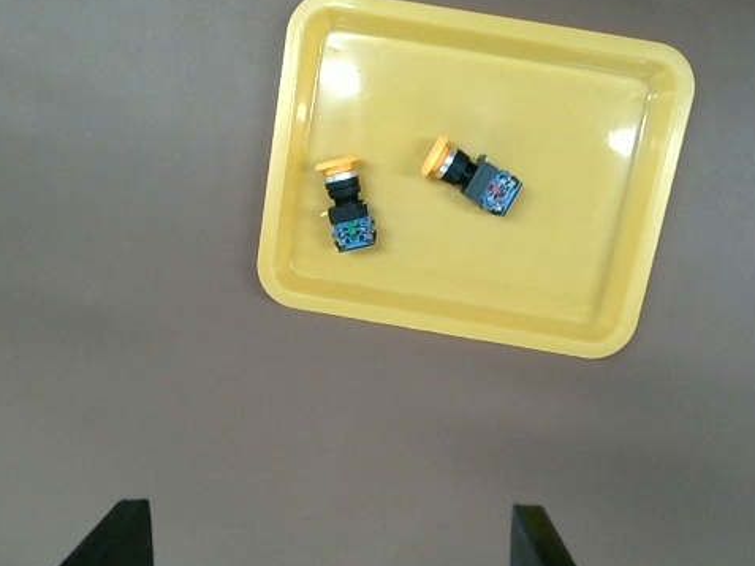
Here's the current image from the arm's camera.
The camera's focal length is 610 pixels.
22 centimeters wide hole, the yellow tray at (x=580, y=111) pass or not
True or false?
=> False.
